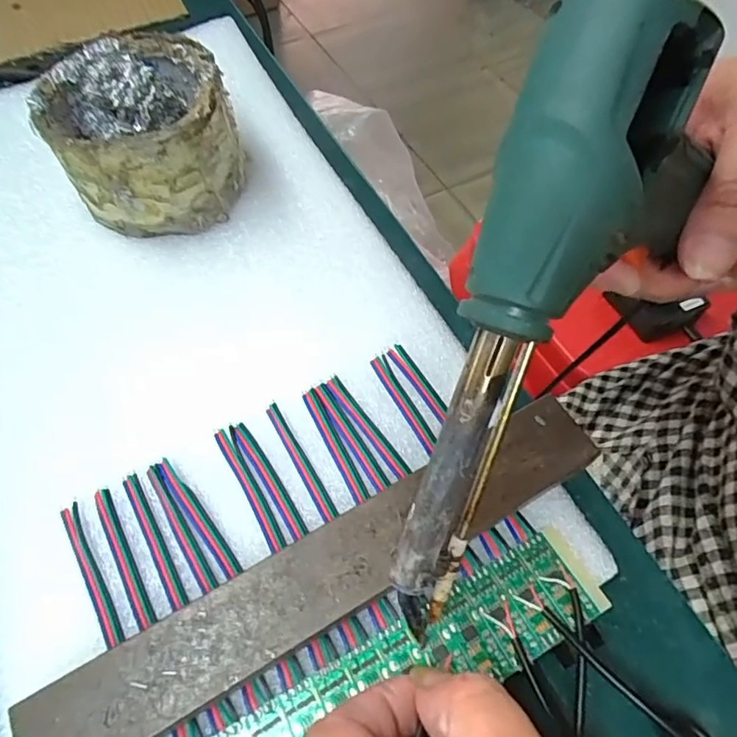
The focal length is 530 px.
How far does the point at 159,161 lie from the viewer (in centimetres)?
23.3

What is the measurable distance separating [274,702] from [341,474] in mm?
80

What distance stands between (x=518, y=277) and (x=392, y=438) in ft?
0.34

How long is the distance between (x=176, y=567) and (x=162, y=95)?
0.673 feet

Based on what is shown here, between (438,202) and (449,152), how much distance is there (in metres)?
0.19

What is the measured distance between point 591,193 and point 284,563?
0.15 m

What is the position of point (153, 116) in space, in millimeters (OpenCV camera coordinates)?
(-99, -116, 244)

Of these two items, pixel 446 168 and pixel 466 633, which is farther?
pixel 446 168

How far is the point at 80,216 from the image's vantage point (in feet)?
0.92

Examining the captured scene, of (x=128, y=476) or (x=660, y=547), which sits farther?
(x=660, y=547)

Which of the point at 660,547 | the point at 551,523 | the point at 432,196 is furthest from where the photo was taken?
the point at 432,196

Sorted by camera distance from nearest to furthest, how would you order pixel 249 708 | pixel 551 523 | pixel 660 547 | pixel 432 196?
pixel 249 708 < pixel 551 523 < pixel 660 547 < pixel 432 196

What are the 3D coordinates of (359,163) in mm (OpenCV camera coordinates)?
(-11, -255, 659)

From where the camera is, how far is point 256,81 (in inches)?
12.70

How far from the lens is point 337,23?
5.267ft

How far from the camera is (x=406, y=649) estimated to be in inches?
7.13

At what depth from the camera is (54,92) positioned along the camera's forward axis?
0.804ft

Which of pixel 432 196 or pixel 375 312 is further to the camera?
pixel 432 196

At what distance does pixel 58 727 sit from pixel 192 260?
195 mm

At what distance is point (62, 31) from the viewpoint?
1.438ft

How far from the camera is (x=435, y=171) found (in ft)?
4.46

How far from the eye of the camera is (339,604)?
17.4 cm

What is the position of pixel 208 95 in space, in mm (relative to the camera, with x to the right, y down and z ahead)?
(-72, -122, 237)
